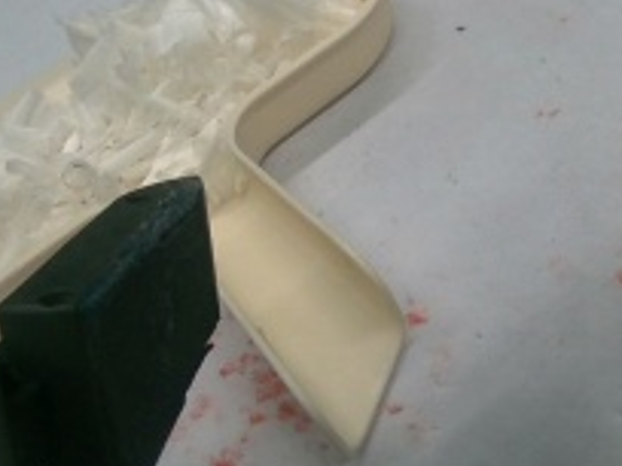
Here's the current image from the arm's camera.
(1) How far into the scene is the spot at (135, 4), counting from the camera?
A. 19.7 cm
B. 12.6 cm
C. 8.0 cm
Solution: A.
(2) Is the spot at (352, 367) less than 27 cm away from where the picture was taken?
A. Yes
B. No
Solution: A.
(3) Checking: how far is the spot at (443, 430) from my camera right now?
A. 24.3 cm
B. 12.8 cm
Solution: B.
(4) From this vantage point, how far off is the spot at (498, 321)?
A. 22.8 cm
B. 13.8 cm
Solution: B.
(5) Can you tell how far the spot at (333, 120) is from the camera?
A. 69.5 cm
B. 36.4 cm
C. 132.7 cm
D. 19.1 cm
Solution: D.
